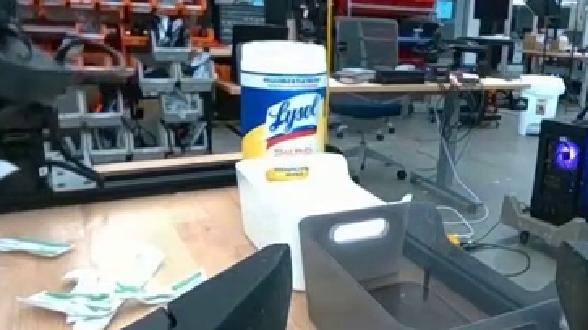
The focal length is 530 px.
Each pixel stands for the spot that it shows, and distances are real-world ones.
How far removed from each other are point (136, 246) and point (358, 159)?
10.631ft

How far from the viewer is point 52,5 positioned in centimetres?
218.1

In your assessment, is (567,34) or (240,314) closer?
(240,314)

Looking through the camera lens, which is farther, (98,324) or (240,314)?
(98,324)

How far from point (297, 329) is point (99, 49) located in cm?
212.1

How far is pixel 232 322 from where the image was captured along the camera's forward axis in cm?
7.4

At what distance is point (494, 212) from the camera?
2.803 m

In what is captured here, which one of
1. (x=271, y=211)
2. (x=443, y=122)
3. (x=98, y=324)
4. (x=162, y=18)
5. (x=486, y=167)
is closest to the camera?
(x=98, y=324)

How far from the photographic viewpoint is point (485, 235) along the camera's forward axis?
8.324 feet

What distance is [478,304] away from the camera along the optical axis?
1.392 ft

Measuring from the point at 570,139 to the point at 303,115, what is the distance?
6.531ft

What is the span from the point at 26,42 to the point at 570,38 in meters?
4.944

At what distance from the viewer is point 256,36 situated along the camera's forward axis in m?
2.440

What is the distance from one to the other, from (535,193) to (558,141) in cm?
30.1

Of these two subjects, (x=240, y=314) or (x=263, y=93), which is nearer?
(x=240, y=314)

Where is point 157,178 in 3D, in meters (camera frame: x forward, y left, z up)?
(0.778, 0.189, -0.020)

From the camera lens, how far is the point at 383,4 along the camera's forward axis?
16.364ft

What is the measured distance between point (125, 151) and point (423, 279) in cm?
204.6

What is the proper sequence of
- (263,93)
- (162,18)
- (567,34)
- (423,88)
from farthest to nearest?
(567,34) > (423,88) > (162,18) > (263,93)

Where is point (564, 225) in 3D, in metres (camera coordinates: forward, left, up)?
(2.261, -1.263, -0.284)

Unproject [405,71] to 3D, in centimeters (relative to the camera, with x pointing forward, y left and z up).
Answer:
(275.2, -60.9, 50.1)

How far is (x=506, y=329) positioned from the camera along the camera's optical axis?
30.0 centimetres

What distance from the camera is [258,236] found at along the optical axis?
58.9 centimetres
